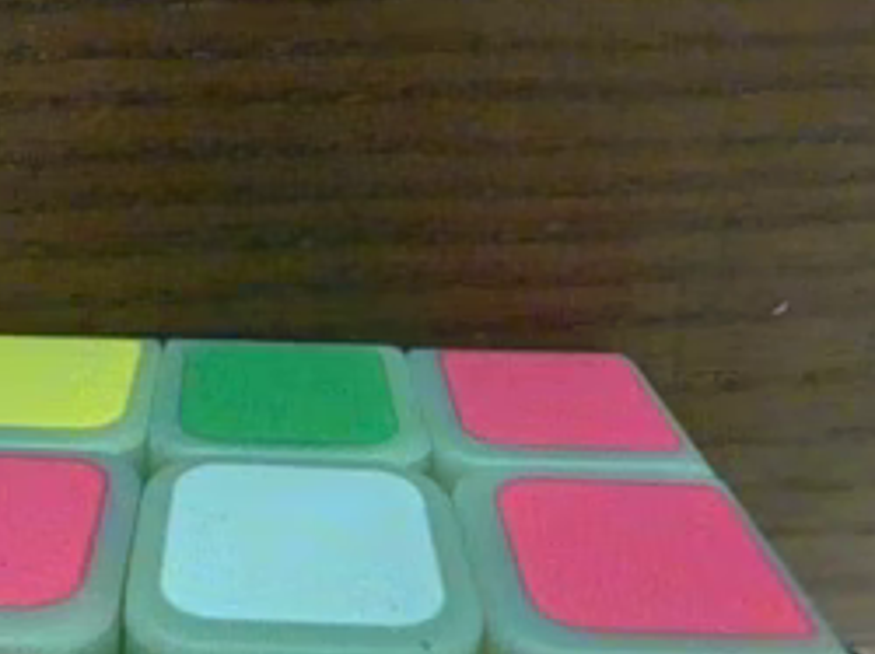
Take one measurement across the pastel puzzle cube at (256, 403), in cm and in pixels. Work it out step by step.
Physical size ≈ 1.8 cm
Endpoints: (155, 403), (411, 403)
Size in pixels = 411 - 155 = 256 px
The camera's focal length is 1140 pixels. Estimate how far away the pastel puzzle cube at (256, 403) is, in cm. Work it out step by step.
Distance from the camera = focal length · physical size / size in pixels = 1140 · 1.8 / 256 = 8.0 cm
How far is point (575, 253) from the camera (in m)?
0.09
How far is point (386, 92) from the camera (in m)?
0.09
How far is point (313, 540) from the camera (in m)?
0.07
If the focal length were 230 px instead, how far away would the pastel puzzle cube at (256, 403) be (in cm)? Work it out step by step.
Distance from the camera = focal length · physical size / size in pixels = 230 · 1.8 / 256 = 1.6 cm
